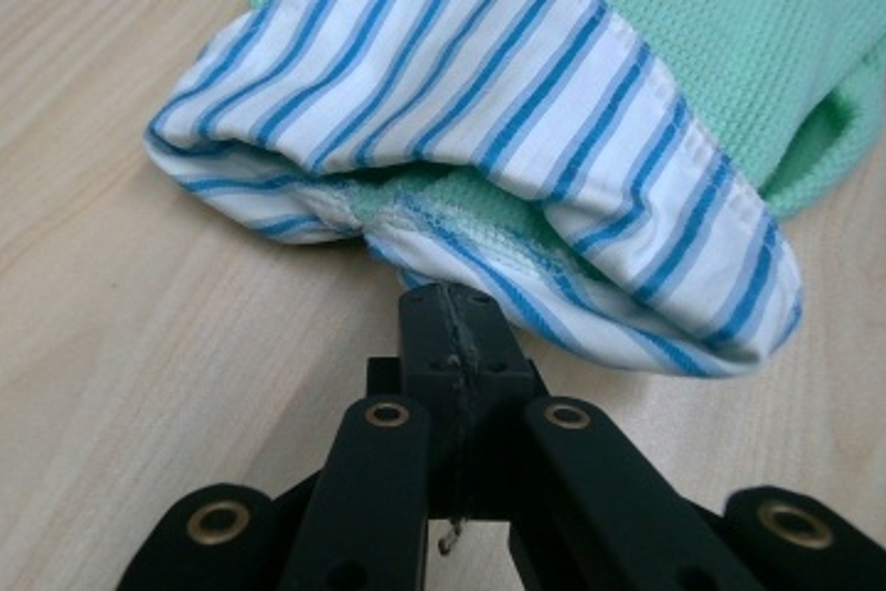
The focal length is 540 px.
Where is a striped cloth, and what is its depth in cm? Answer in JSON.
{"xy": [473, 131], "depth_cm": 11.1}
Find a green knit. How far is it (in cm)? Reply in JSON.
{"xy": [774, 62], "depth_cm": 13.0}
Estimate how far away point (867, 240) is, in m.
0.145
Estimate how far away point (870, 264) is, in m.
0.142
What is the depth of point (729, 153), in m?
0.124
